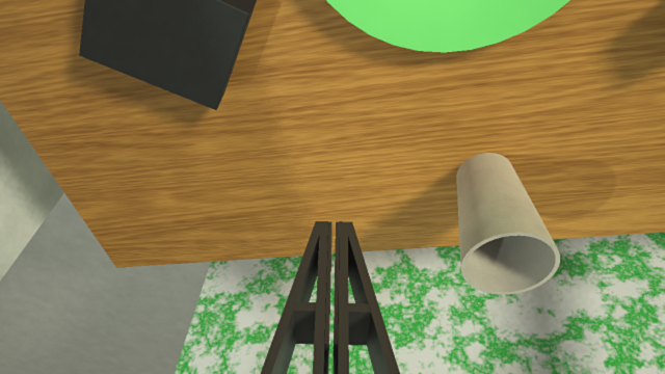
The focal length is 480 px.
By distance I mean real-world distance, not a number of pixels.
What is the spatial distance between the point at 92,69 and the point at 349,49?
0.636 feet

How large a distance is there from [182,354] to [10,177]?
0.313 metres

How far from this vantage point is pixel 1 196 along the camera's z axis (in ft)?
1.848

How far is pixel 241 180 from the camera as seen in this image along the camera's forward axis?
0.427 metres

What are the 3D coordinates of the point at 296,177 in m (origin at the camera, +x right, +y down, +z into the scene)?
(-0.031, -0.009, 0.421)

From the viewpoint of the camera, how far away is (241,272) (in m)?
0.760

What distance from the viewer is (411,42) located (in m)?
0.320

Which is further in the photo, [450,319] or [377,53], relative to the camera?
[450,319]

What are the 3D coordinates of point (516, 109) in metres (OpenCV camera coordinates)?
(0.139, -0.058, 0.364)

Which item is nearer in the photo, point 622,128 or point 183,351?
point 622,128

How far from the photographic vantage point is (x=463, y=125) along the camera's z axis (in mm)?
376

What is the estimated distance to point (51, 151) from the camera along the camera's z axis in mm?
418

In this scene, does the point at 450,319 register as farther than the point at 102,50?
Yes

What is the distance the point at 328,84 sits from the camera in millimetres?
360

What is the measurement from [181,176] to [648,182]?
397mm

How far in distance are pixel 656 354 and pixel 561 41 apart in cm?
43.1

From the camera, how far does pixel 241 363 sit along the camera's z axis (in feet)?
2.095
